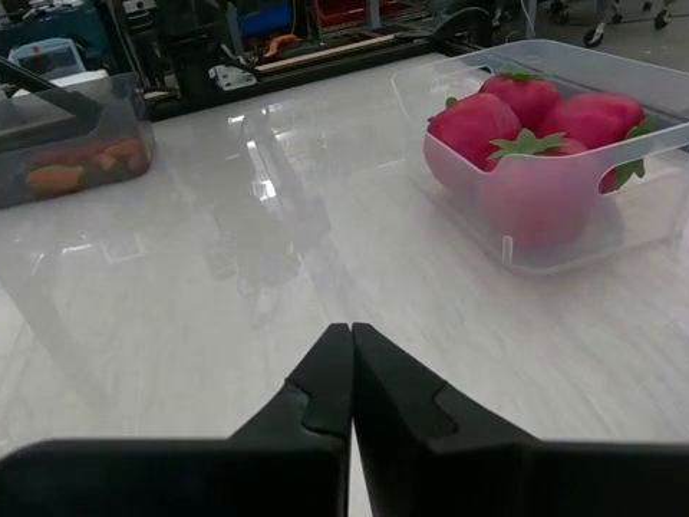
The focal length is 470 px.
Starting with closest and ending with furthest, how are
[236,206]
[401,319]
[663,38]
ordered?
1. [401,319]
2. [236,206]
3. [663,38]

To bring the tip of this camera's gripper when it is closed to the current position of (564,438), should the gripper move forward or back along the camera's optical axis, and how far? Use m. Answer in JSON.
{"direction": "forward", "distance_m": 0.093}

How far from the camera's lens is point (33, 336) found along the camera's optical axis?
293 millimetres

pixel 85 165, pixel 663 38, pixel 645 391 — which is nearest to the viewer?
pixel 645 391

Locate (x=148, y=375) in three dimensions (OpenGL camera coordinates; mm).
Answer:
(-111, -66, -255)

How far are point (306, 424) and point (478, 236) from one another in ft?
0.924

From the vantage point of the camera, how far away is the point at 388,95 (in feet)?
1.954

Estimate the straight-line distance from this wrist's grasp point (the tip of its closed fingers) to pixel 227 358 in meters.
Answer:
0.170

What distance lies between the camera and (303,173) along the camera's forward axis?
44.4cm

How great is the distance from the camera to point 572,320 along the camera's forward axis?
0.257m

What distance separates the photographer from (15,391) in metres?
0.256

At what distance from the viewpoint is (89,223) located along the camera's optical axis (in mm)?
416

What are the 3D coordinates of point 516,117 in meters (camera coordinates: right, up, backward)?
(0.120, 0.100, -0.337)

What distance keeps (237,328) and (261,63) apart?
584 millimetres

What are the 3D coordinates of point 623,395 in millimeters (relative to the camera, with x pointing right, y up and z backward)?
(124, -61, -217)

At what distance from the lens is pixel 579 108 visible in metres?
0.313

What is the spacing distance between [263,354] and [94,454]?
232mm

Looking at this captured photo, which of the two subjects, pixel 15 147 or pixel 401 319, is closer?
pixel 401 319

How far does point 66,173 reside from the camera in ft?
1.498

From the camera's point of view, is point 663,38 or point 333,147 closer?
point 333,147

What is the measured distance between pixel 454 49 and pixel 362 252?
46.8cm

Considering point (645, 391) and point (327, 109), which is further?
point (327, 109)

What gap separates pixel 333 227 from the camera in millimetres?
359

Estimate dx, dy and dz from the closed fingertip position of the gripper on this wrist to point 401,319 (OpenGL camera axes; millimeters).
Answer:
(30, -16, -162)

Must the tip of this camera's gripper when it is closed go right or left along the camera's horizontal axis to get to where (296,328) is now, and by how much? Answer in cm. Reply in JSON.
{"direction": "left", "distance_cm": 3.1}

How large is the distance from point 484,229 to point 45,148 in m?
0.417

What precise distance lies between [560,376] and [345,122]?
0.392 metres
